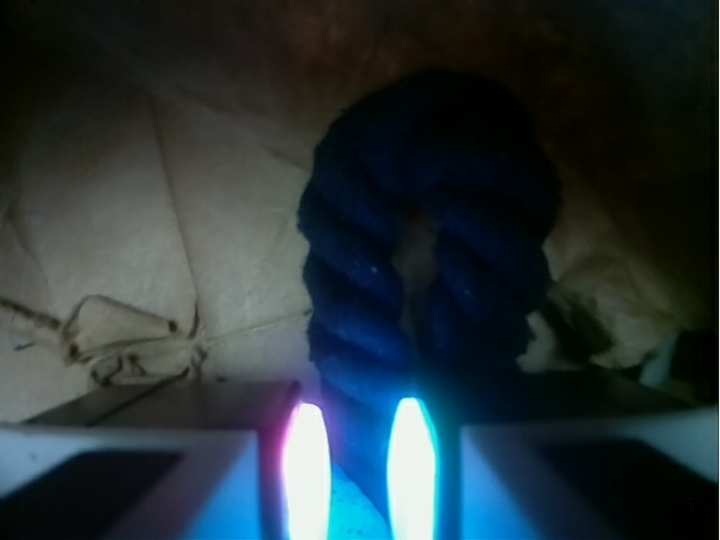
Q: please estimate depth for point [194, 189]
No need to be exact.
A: 9 cm, roughly.
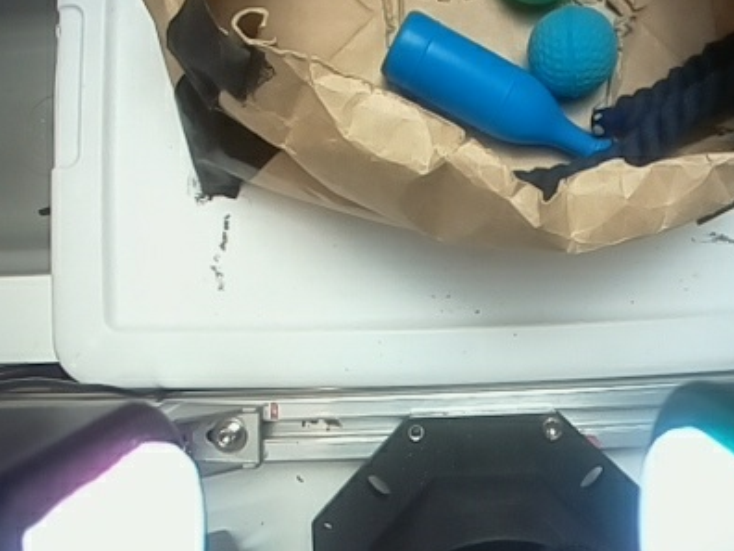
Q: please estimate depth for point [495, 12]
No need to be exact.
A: 28 cm, roughly.
